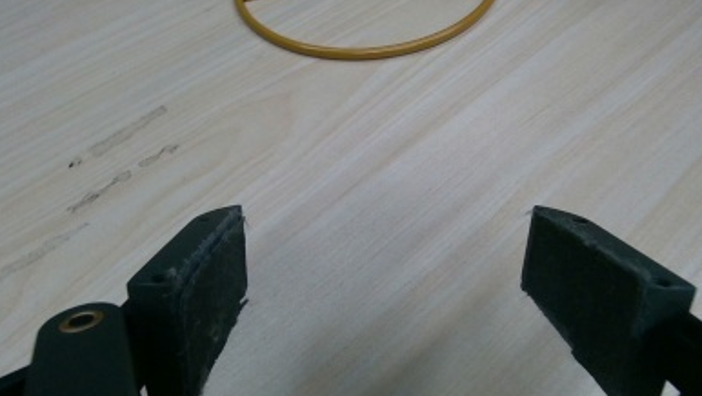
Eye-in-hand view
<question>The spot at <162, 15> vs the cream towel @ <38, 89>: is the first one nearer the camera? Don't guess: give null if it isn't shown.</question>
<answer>null</answer>
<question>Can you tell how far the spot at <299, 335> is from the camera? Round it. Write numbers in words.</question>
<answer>five inches</answer>
